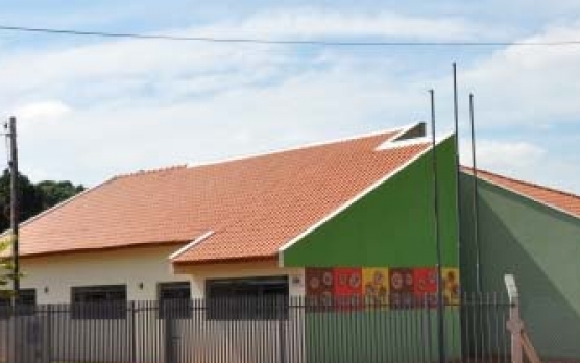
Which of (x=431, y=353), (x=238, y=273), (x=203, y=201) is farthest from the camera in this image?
(x=203, y=201)

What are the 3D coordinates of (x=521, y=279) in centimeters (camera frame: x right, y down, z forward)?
(586, 247, 2417)

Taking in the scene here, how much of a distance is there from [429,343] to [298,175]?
12509mm

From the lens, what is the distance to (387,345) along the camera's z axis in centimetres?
1458

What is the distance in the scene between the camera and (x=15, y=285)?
23.9 meters

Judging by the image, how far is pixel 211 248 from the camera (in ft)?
72.5

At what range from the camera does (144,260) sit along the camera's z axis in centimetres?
2561

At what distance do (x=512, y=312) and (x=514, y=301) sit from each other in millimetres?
154

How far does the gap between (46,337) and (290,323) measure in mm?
6031

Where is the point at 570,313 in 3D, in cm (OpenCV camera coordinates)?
(680, 320, 2308)

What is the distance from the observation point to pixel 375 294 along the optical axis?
21852 mm

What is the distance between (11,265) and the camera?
20.4 meters

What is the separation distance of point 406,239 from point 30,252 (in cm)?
1167

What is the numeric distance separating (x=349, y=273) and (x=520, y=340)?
29.1ft

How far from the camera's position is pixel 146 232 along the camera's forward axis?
1016 inches

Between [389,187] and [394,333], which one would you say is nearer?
[394,333]

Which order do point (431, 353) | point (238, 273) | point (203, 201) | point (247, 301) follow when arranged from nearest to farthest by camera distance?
point (431, 353) → point (247, 301) → point (238, 273) → point (203, 201)

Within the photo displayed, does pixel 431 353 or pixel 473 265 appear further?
pixel 473 265

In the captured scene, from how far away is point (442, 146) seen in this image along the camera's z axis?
23.7m

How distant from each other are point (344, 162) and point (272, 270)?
5.14 meters

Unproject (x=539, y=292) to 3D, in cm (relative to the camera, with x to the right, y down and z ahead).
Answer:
(623, 277, 2374)

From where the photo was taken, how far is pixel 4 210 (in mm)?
56626

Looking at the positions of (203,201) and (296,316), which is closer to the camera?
(296,316)
